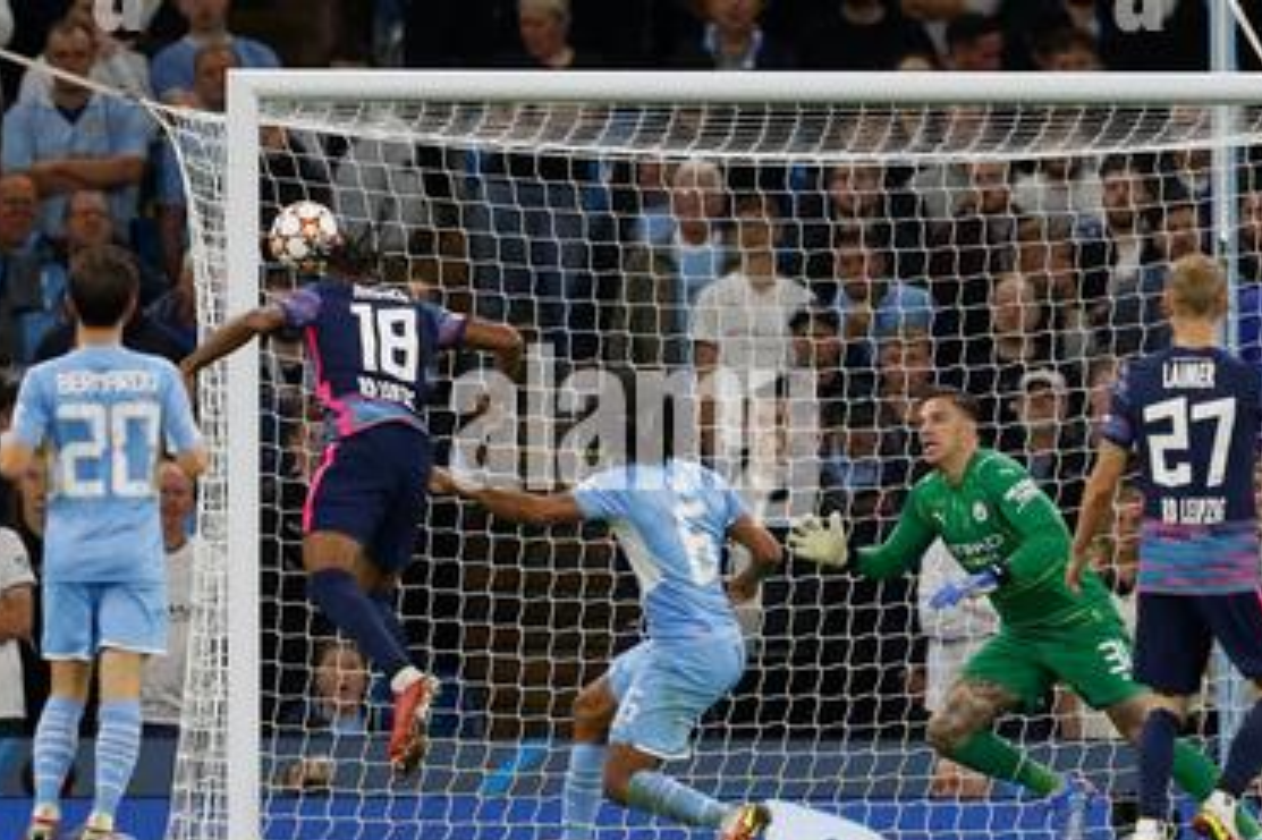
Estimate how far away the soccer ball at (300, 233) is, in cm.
1673.4
